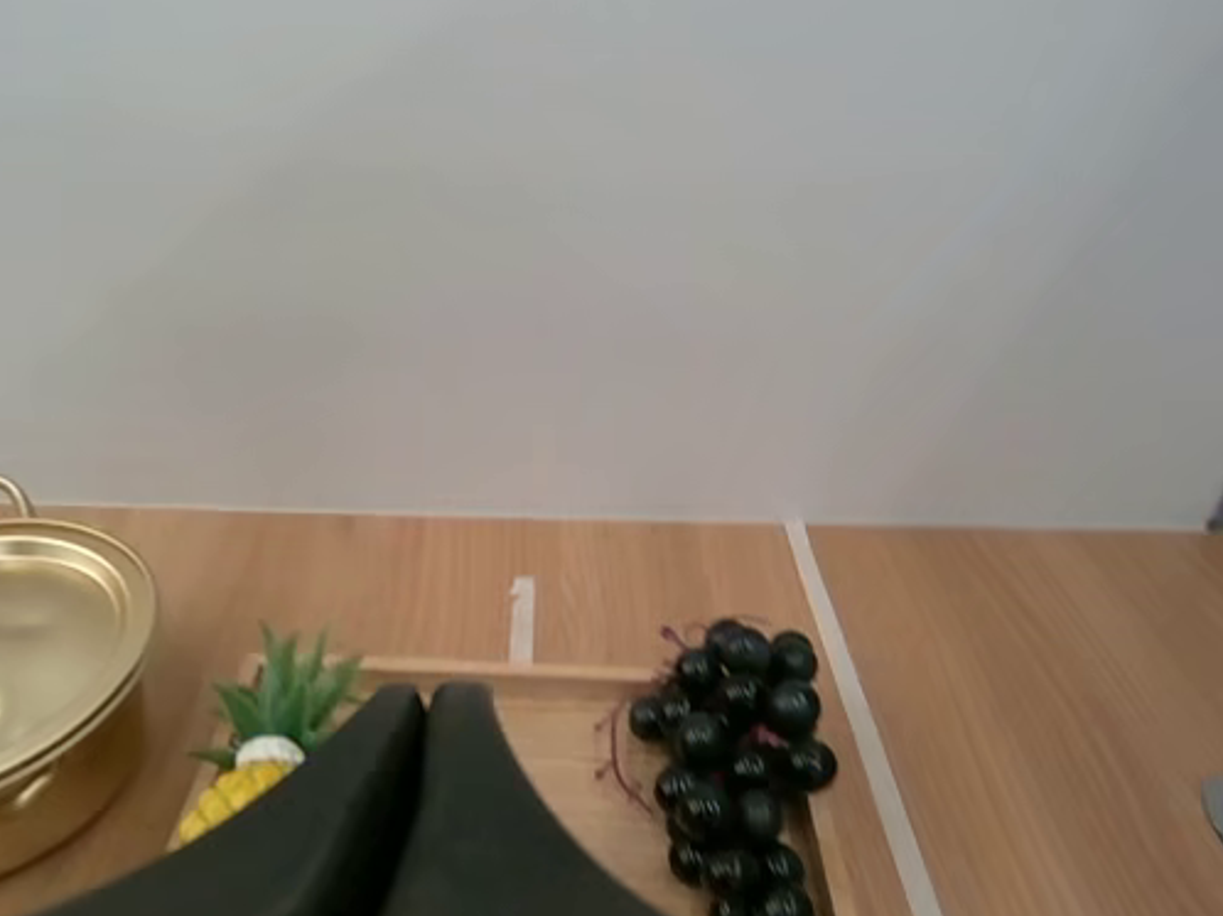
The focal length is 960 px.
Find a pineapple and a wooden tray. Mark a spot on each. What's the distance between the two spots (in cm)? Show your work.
Pineapple: pixel (278, 715), depth ≈ 37.3 cm
Wooden tray: pixel (558, 708), depth ≈ 44.7 cm
Gap in the image plane ≈ 11.2 cm
Depth gap = 44.7 − 37.3 = 7.4 cm
Straight-line distance = √(gap in the image plane² + depth gap²) = √(11.2² + 7.4²) = 13.4 cm
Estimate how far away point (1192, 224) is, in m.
0.480
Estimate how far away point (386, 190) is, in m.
0.478
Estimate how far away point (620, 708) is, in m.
0.447
